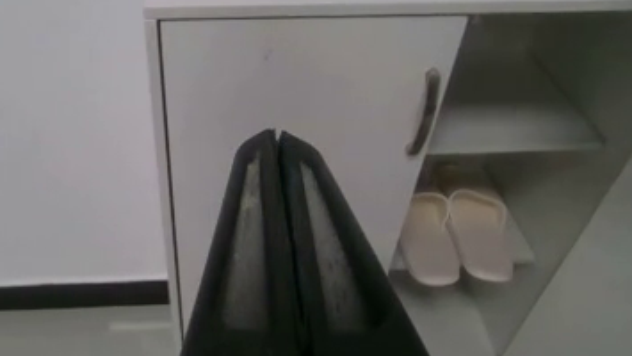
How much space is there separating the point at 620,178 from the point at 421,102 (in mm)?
300

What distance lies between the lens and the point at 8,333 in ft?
3.565

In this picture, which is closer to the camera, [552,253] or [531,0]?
[531,0]

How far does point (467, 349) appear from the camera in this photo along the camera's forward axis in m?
1.056

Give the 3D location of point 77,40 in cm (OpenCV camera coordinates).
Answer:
(-32.8, -19.0, 76.2)

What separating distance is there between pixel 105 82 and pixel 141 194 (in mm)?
236

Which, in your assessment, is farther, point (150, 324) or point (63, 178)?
point (150, 324)

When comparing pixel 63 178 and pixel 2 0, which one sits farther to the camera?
pixel 63 178

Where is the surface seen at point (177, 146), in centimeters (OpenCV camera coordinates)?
(-13.0, -2.9, 53.0)

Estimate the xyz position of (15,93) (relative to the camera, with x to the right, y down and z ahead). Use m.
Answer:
(-0.439, -0.124, 0.798)

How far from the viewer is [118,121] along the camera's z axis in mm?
868

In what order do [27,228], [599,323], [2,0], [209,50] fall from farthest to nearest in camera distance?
[27,228], [599,323], [2,0], [209,50]

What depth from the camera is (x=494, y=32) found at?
0.888 meters

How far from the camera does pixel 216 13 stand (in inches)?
17.60

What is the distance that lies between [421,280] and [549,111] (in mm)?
278

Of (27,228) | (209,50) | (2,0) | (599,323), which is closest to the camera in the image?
(209,50)

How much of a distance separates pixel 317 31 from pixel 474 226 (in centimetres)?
53.8

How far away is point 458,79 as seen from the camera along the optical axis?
83.1 centimetres

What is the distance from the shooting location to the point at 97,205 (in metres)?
0.980

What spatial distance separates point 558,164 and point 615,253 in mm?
142

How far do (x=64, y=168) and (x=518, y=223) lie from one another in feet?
2.373

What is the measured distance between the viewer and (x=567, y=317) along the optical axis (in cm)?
86.1

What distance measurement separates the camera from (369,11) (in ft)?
1.573
